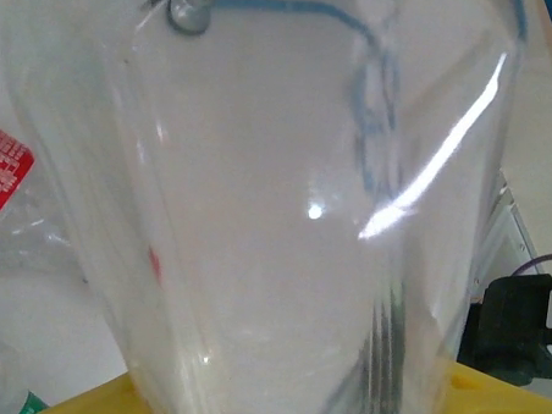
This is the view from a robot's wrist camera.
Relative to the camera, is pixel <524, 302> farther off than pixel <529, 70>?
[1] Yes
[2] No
2

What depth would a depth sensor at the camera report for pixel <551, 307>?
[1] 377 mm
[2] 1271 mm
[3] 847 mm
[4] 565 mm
1

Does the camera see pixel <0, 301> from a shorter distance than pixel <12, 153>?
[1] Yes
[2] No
2

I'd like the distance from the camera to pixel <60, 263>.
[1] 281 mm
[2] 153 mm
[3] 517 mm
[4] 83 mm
1

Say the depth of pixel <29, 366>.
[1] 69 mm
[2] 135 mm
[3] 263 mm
3

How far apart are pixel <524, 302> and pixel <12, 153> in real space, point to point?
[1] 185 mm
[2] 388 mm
2

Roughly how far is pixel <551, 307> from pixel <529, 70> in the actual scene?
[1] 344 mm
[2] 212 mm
1

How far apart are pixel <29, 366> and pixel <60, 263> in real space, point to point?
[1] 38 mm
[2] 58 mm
2

